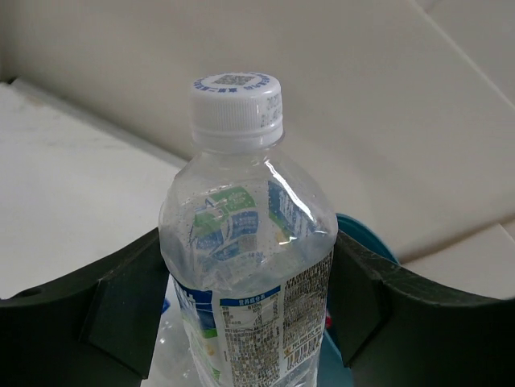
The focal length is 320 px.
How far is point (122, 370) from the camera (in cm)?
9.4
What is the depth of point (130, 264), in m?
0.10
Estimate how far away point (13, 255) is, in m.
0.43
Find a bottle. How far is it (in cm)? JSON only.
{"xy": [249, 227], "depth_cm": 10.9}
